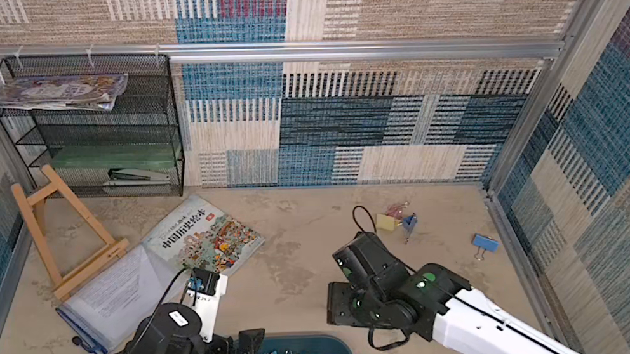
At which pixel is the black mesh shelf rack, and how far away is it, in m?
(131, 148), 1.105 m
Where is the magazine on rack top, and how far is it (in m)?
(98, 92), 0.884 m
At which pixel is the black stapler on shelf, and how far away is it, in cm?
(116, 174), 112.4 cm
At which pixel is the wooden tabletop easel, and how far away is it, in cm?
(61, 288), 99.3 cm
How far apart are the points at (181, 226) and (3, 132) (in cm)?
44.8
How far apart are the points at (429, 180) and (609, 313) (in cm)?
51.1
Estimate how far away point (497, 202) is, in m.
1.251
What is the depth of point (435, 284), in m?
0.565
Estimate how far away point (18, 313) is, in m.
1.014
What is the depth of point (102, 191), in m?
1.093
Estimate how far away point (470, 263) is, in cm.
108.1
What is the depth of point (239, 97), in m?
1.065
